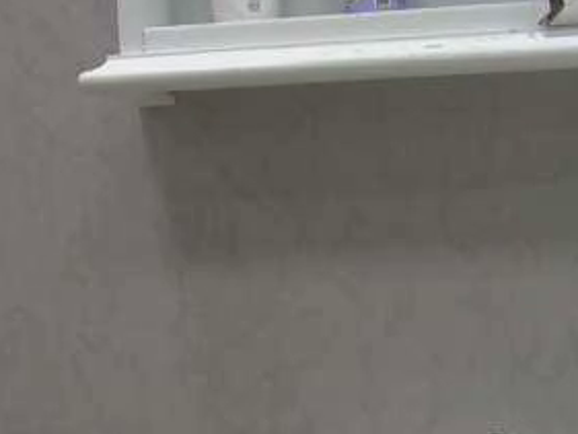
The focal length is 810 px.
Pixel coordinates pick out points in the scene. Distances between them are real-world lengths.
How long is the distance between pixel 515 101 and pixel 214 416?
34.1 centimetres

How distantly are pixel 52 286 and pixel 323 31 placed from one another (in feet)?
1.016

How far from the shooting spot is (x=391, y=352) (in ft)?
2.075

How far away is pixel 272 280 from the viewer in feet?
2.100

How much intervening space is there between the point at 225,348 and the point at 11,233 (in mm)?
203

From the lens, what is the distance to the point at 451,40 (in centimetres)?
51.6

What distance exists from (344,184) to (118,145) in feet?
0.604

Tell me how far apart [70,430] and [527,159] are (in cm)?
43.2

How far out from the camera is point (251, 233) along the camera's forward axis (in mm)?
640

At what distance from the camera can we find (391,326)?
2.072ft

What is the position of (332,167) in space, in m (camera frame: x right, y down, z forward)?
(0.033, -0.038, 0.632)

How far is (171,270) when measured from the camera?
0.649 metres

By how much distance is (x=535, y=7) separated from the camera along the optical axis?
1.714ft

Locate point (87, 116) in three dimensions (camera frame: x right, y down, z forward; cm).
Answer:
(-16.3, -8.1, 65.2)

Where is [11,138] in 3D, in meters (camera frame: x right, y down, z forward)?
(-0.228, -0.064, 0.660)

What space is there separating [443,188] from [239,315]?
0.617ft

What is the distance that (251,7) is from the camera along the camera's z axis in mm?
591

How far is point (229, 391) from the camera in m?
0.648
